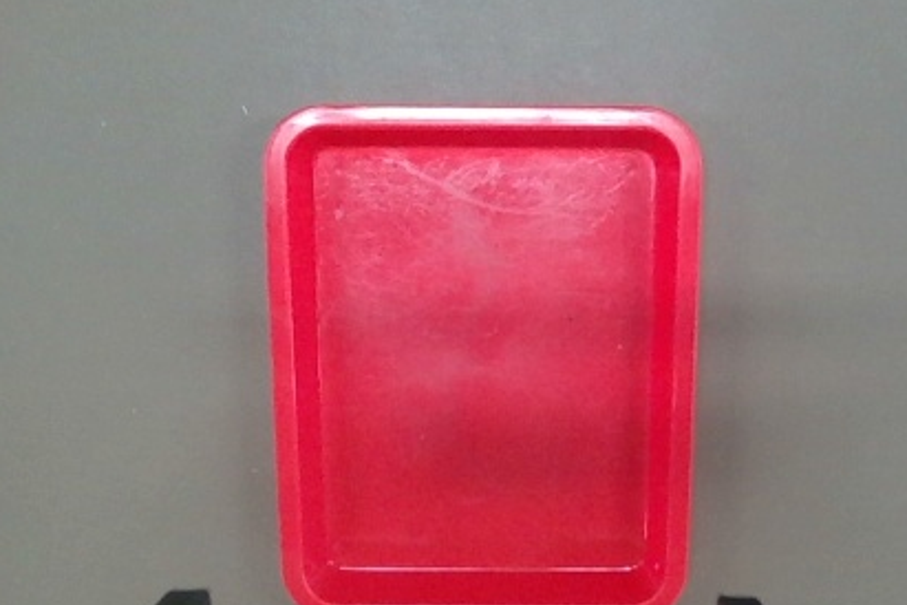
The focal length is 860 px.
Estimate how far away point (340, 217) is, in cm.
54.6
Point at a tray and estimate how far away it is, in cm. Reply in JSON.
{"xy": [292, 367], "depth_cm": 53.8}
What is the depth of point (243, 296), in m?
0.556
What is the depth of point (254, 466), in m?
0.574
